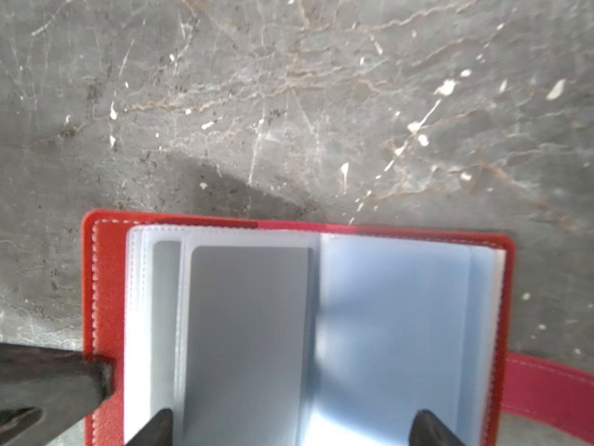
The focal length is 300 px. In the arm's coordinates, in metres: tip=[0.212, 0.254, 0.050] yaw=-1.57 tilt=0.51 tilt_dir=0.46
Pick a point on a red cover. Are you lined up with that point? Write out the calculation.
Red cover: pixel (104, 283)
Going straight down, the gripper lands at: (313, 376)
Gap right in the image ~ -0.058 m
Gap up in the image ~ 0.040 m
Image right, in the arm's axes = (cos(yaw), sin(yaw)) = (cos(-1.57), sin(-1.57)) = (0.001, -1.000)
Image up, in the arm's axes = (-sin(yaw), cos(yaw)) = (1.000, 0.001)
Move = gap right * image right + gap up * image up = -0.058 * (0.001, -1.000) + 0.040 * (1.000, 0.001) = (0.040, 0.058) m
Target = tip + move = (0.212, 0.254) + (0.040, 0.058) = (0.252, 0.312) m
Length of the move = sqrt(0.040**2 + 0.058**2) = 0.070 m
Lined up (within 0.02 m)? 0.070 >= 0.02, so no
